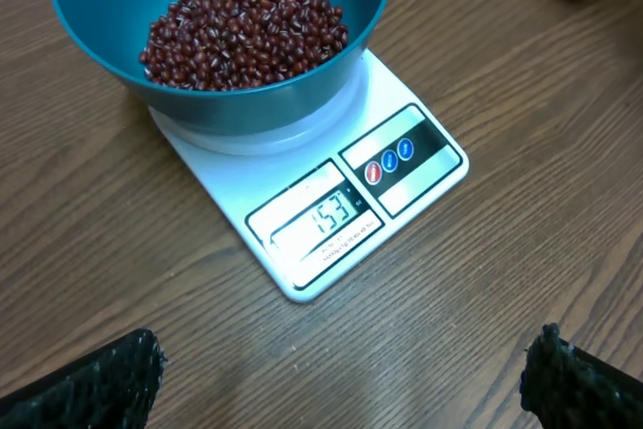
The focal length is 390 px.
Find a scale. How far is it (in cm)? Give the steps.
Location: (320, 184)
Endpoints: (224, 211), (396, 77)
Size in pixels = √((396 - 224)² + (211 - 77)²) = 218 px
Actual size ≈ 14.9 cm
Distance = focal length · actual size / size in pixels = 390 · 14.9 / 218 = 26.7 cm
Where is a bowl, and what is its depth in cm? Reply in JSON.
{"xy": [106, 24], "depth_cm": 20.8}
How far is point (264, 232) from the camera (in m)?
0.230
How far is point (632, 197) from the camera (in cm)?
27.8
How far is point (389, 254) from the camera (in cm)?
25.1
